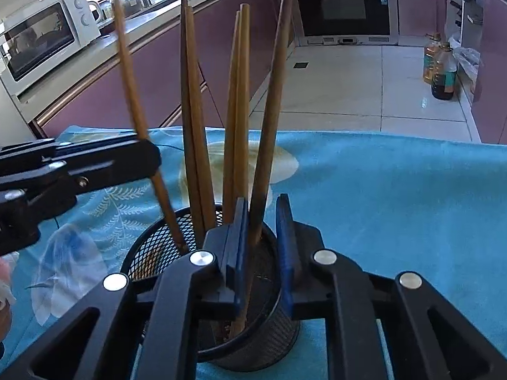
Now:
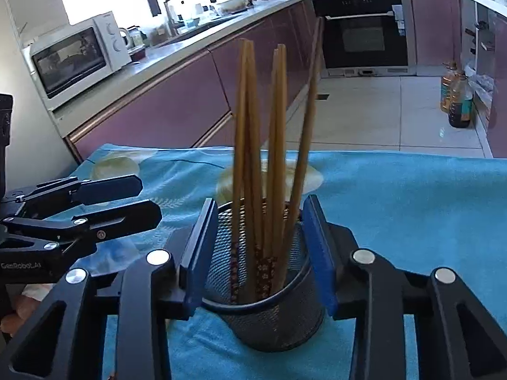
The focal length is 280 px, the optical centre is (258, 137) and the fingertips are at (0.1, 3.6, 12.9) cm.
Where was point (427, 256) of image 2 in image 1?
[419, 258]
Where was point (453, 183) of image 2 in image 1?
[446, 172]
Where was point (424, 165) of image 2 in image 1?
[414, 150]
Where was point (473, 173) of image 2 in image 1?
[468, 161]
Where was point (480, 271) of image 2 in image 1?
[476, 279]
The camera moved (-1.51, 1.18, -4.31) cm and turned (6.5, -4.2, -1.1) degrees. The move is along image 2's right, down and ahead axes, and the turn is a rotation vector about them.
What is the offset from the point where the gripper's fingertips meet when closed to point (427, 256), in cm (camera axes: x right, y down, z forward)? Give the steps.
In image 1: (419, 258)
Lens distortion: large, but it has little effect on this depth
With the camera's turn undone = (419, 258) rotated by (-6.5, 4.2, 1.1) degrees = (456, 309)
Parallax in y = 309 - 256 = 53 px
Pixels from centre = 309 - 137 = 172 px
Depth = (focal length · move down - pixels from centre · move ahead) / parallax = (280 · 1.18 - 172 · (-4.31)) / 53 = (330.4 - (-741.32)) / 53 = 1071.72 / 53 = 20.2 cm
Right of the camera ≈ 15.2 cm
Down from the camera ≈ 10.8 cm
Offset = (right, down, depth) - fingertips = (15.2, 10.8, 20.2) - (0.1, 3.6, 12.9) = (15.1, 7.2, 7.3) cm
Between the fingers? no
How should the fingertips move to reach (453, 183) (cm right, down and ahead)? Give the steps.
In image 1: (446, 172)
Lens distortion: too large to triangulate
Depth by eye ≈ 24.3 cm
Right of the camera ≈ 20.8 cm
Down from the camera ≈ 4.9 cm
Offset = (right, down, depth) - fingertips = (20.8, 4.9, 24.3) - (0.1, 3.6, 12.9) = (20.7, 1.3, 11.4) cm
Between the fingers? no
